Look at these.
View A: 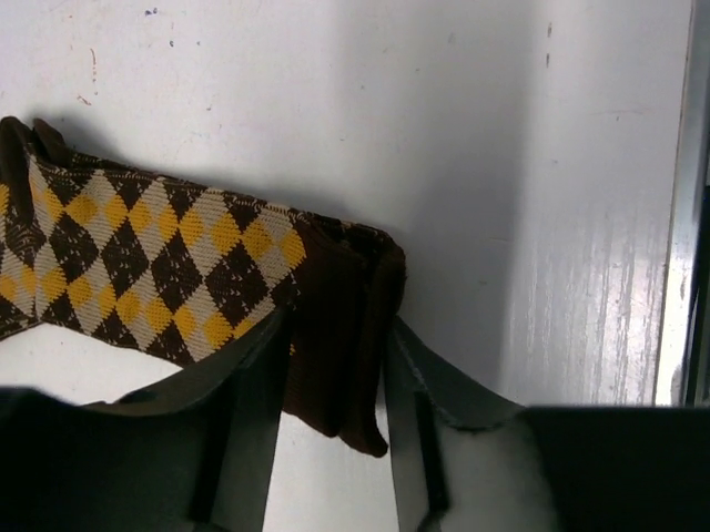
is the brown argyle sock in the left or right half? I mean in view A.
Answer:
left
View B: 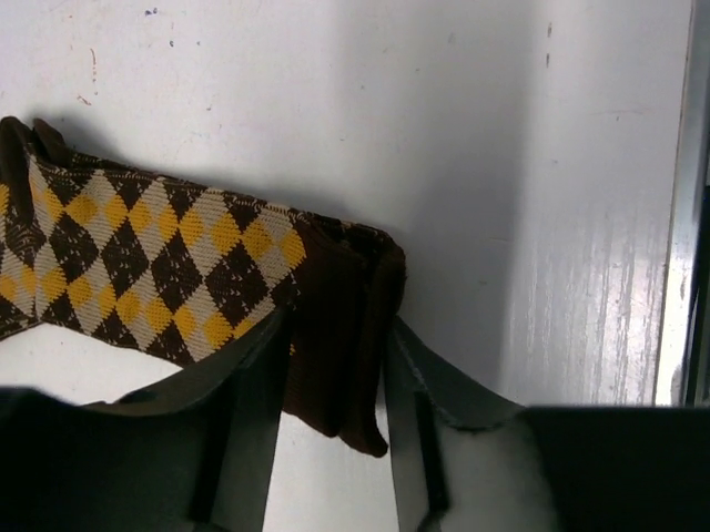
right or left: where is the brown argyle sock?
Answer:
left
